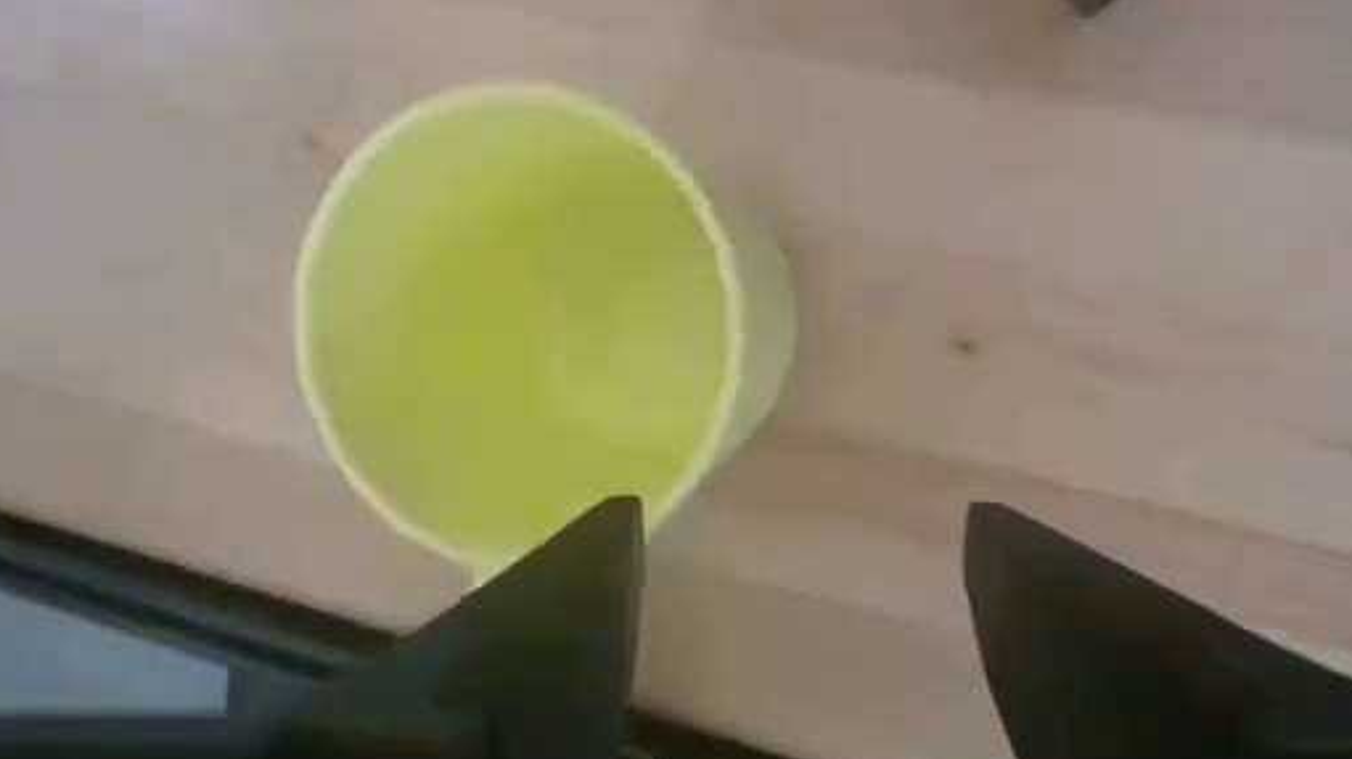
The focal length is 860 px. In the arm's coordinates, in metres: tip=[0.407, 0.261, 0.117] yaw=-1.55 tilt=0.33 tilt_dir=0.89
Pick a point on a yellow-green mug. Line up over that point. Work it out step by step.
Yellow-green mug: pixel (525, 308)
Spot straight below the gripper: (893, 390)
Offset right in the image: about -0.095 m
Offset up in the image: about 0.021 m
Image right, in the arm's axes = (cos(yaw), sin(yaw)) = (cos(-1.55), sin(-1.55)) = (0.021, -1.000)
Image up, in the arm's axes = (-sin(yaw), cos(yaw)) = (1.000, 0.021)
Move = offset right * image right + offset up * image up = -0.095 * (0.021, -1.000) + 0.021 * (1.000, 0.021) = (0.019, 0.095) m
New position = tip + move = (0.407, 0.261) + (0.019, 0.095) = (0.426, 0.356) m
Length of the move = sqrt(0.019^2 + 0.095^2) = 0.097 m
Lined up before the move (within 0.02 m)? 0.097 >= 0.02, so no
